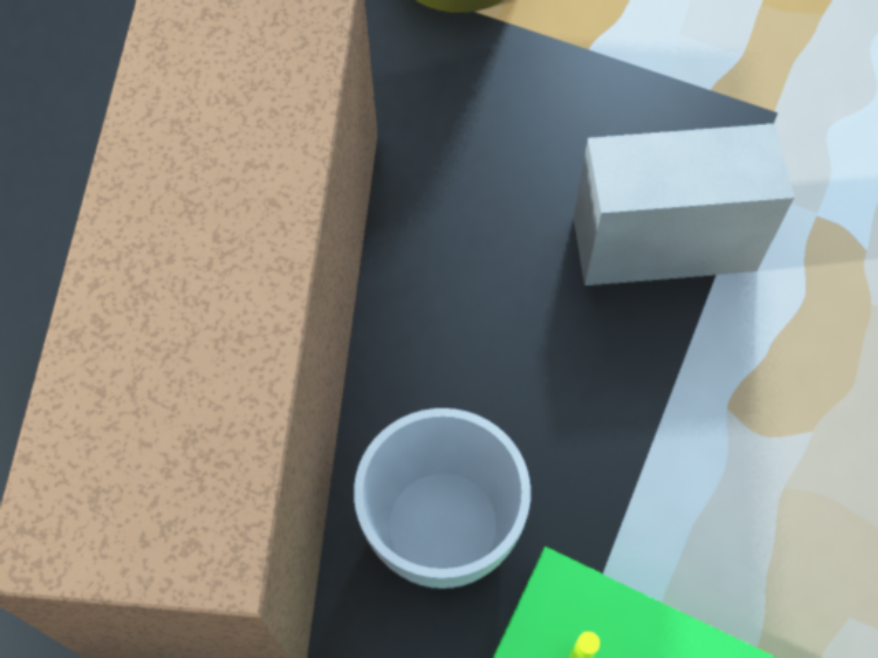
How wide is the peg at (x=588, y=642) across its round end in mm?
6 mm
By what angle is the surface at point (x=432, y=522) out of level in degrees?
0 deg
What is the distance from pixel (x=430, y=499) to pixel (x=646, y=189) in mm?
129 mm
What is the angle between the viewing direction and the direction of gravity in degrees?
26 deg
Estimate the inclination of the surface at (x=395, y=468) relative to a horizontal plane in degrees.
78 deg
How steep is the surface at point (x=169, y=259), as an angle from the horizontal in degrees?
0 deg
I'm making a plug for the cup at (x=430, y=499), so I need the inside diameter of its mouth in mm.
49 mm
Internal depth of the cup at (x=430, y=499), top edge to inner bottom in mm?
37 mm
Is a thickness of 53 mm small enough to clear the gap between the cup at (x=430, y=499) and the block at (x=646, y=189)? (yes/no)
yes
